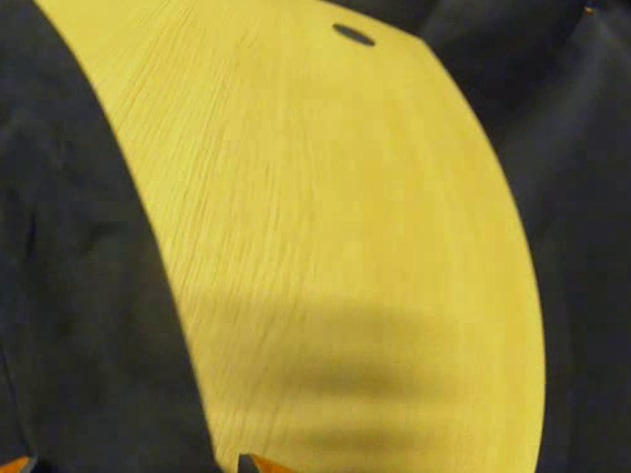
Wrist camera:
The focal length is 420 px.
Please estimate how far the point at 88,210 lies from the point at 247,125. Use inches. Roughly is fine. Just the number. 5
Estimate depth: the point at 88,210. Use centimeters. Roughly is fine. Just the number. 18
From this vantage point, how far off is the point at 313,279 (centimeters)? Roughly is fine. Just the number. 21
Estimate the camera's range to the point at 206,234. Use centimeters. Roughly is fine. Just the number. 20
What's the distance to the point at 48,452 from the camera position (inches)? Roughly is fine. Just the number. 4
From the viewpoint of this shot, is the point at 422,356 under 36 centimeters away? Yes
